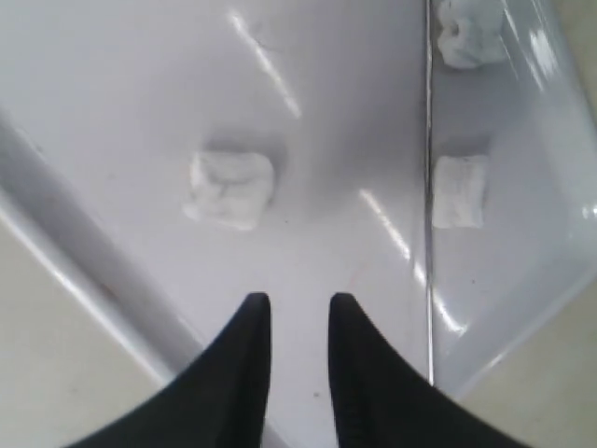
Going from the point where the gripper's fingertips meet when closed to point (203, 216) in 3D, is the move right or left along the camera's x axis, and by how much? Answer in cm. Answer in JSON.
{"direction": "left", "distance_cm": 3.3}

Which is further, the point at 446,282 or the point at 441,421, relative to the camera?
the point at 446,282

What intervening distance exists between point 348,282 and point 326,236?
0.070 feet

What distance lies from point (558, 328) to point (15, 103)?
241 millimetres

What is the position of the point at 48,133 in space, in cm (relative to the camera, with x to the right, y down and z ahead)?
(-7.2, -2.0, 13.5)

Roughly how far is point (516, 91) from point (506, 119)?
0.041 ft

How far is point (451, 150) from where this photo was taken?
7.30 inches

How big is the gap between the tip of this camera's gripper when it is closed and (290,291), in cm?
5.3

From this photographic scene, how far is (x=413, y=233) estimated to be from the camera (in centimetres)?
18.6

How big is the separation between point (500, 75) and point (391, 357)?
0.145m

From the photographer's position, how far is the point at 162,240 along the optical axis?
153 millimetres

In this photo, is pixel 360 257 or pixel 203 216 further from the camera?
pixel 360 257

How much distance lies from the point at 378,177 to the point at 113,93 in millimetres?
97

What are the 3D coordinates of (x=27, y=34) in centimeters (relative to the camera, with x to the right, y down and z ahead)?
(-7.4, -4.7, 12.8)

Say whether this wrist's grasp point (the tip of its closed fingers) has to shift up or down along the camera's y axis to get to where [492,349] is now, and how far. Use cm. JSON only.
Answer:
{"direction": "down", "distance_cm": 3.2}

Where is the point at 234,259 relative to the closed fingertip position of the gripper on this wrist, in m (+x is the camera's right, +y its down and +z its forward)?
(-0.024, -0.012, 0.043)

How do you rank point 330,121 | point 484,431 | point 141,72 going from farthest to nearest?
point 330,121
point 141,72
point 484,431

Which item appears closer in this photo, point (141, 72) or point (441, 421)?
point (441, 421)

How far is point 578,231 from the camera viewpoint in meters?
0.212

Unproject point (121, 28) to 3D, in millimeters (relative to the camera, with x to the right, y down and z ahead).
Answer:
(-52, -52, 137)

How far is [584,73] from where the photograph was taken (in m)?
0.204

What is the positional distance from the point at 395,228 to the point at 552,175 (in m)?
0.079

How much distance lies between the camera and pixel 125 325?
151 millimetres

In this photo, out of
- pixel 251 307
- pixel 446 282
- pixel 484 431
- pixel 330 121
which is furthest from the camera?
pixel 446 282

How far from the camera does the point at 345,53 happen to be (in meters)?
0.163

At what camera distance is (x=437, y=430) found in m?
0.063

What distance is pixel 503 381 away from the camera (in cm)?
21.6
